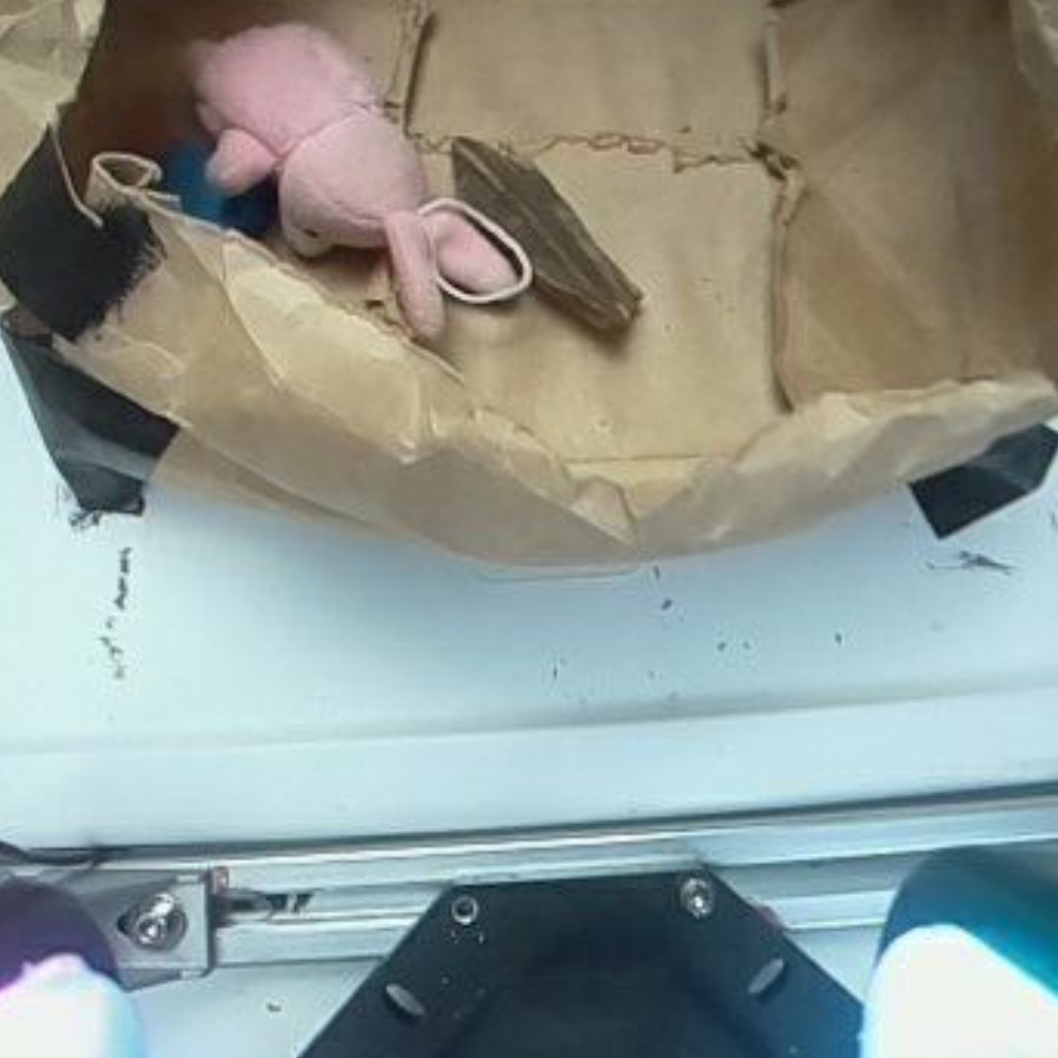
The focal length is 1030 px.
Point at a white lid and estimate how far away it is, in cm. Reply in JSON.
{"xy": [546, 669], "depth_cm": 28.1}
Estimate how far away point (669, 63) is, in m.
0.29
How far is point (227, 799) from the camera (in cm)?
28.2
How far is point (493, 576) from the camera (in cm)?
28.3
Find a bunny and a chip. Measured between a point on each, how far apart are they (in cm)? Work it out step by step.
Bunny: pixel (335, 156), depth ≈ 25.2 cm
Chip: pixel (552, 236), depth ≈ 27.3 cm
Offset across the image ≈ 5.7 cm
Depth offset = 27.3 - 25.2 = 2.1 cm
Total distance = √(offset across the image² + depth offset²) = √(5.7² + 2.1²) = 6.1 cm
